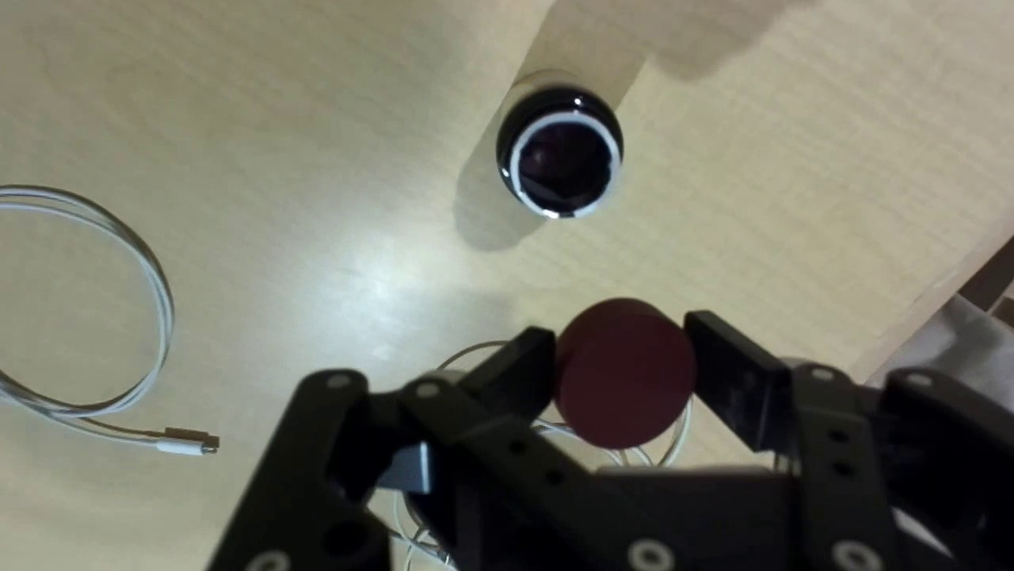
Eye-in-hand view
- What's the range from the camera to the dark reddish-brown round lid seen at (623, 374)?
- The z-distance from the camera to the dark reddish-brown round lid seen at (623, 374) is 15.6 centimeters.
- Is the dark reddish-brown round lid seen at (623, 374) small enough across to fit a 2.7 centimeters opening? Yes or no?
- no
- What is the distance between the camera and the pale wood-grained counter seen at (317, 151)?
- The estimated depth of the pale wood-grained counter seen at (317, 151) from the camera is 28.0 centimeters.
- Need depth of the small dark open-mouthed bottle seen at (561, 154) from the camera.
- The z-distance from the camera to the small dark open-mouthed bottle seen at (561, 154) is 19.6 centimeters.
